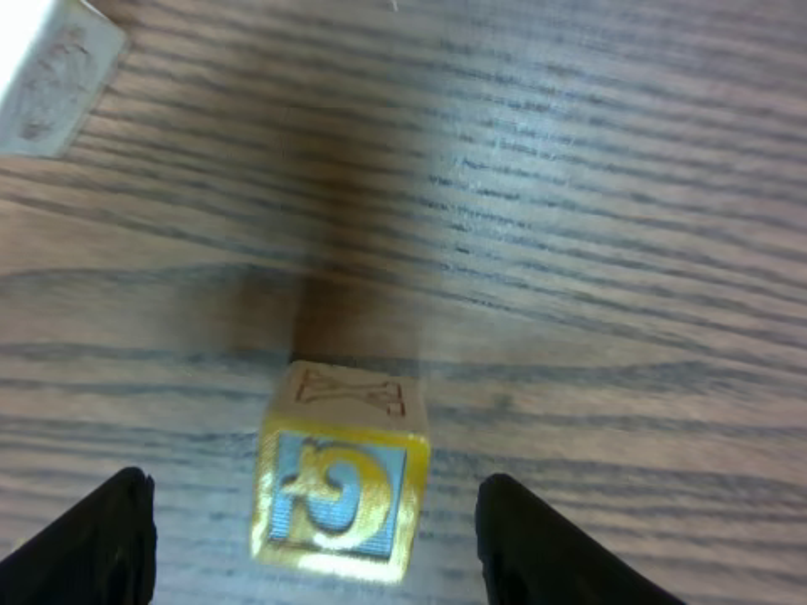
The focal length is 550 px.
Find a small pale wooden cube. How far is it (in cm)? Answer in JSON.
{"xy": [342, 439], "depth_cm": 9.4}
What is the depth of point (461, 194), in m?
0.11
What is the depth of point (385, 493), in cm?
9.5
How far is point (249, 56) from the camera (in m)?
0.11
